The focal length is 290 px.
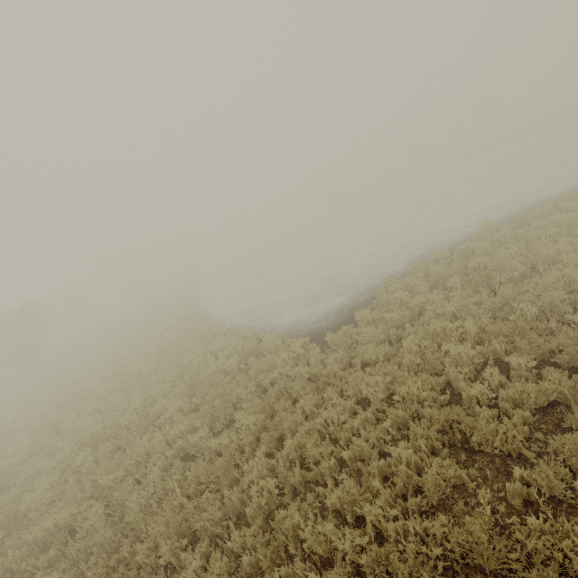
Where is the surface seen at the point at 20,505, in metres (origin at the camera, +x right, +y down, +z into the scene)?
(-6.94, 5.58, 7.46)

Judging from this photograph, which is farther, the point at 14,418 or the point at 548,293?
the point at 14,418

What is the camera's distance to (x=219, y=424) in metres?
7.59

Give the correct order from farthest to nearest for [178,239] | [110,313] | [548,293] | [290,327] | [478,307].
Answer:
1. [178,239]
2. [110,313]
3. [290,327]
4. [478,307]
5. [548,293]

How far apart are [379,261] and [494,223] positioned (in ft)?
16.9

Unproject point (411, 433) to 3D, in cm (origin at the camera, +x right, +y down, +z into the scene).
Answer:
(210, 248, 497)

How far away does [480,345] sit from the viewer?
21.6 ft

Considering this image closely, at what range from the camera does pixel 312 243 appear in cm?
3003

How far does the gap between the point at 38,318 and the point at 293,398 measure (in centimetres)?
2891

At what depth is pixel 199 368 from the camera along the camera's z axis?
11000mm

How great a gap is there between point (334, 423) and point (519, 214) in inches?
476

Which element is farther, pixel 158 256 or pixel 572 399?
pixel 158 256

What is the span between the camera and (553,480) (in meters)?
3.59

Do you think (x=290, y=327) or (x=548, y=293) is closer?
(x=548, y=293)

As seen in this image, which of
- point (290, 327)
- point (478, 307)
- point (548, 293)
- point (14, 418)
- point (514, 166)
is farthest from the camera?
point (514, 166)

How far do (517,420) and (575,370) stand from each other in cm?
202

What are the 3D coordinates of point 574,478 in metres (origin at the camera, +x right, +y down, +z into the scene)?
(3.72, 2.46, 3.76)
